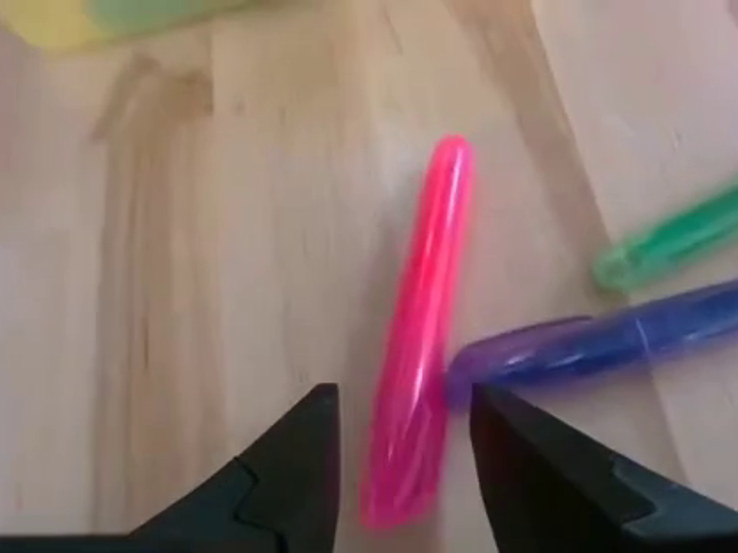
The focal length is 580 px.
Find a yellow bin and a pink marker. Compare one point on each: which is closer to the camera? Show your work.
Yellow bin: at (59, 25), depth: about 17.2 cm
Pink marker: at (410, 408), depth: about 11.2 cm
Depths: 11.2 < 17.2
Closer to the camera: pink marker
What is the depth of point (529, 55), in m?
0.15
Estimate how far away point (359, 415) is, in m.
0.12
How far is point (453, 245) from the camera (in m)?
0.12
